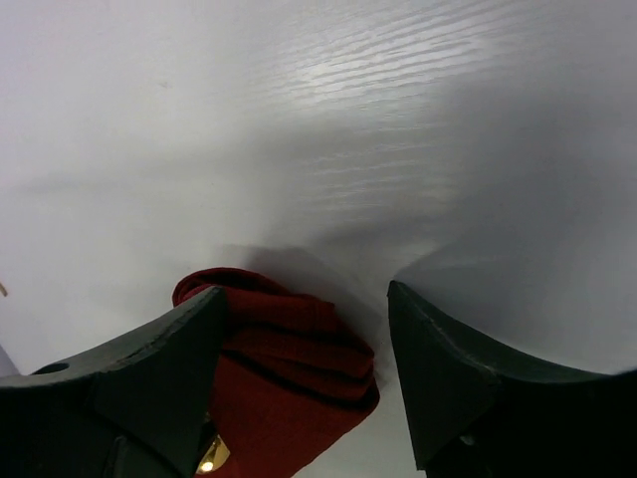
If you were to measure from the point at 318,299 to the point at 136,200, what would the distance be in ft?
0.398

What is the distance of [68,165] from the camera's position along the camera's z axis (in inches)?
9.45

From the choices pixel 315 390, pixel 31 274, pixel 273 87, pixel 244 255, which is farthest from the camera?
pixel 31 274

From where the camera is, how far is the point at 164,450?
9.0 cm

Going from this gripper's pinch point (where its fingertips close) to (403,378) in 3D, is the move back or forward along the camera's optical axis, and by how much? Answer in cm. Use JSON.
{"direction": "back", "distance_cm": 2.4}

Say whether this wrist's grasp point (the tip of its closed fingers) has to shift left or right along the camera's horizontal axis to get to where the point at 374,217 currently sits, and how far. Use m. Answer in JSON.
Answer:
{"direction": "right", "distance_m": 0.024}

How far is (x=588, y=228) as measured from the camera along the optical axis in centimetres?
10.3

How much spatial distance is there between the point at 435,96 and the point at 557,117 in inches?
1.22

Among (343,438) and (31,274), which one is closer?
(343,438)

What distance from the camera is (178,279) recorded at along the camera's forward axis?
0.233 meters

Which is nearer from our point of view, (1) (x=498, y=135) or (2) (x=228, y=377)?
(1) (x=498, y=135)

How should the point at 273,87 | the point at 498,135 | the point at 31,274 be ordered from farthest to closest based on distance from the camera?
the point at 31,274 > the point at 273,87 > the point at 498,135

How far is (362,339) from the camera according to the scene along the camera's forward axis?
0.171 m

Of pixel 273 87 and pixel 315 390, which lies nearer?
pixel 273 87

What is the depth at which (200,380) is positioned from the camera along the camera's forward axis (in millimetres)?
115

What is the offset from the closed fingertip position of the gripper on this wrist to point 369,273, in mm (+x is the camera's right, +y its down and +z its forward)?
(24, -7, 3)

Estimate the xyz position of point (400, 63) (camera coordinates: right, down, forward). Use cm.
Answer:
(2.2, -5.0, 10.9)

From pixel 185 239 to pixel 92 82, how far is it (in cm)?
8.7

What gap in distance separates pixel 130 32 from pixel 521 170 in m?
0.156

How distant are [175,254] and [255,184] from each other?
3.40 inches

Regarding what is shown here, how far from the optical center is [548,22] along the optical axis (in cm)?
8.7

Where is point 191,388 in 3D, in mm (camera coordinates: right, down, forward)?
(-35, 40, 108)

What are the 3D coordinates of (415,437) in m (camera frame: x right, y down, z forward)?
(0.027, 0.056, 0.111)

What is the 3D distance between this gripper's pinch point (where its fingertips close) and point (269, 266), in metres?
0.039

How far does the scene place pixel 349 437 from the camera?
0.703 ft

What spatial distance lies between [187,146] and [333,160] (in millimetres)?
75

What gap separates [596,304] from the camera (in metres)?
0.111
